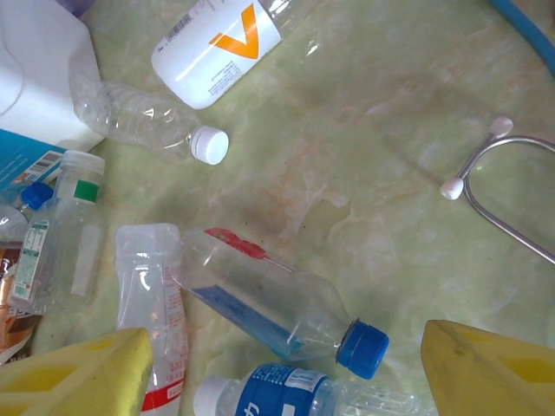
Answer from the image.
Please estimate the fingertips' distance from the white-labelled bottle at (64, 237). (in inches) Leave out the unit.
12.5
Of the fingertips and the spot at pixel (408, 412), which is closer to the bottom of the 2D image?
the spot at pixel (408, 412)
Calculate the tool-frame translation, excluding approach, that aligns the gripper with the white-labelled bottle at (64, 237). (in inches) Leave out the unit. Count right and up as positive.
[-8.4, -3.6]
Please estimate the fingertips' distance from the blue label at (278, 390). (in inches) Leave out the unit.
5.2
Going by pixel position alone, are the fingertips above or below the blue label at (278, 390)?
above
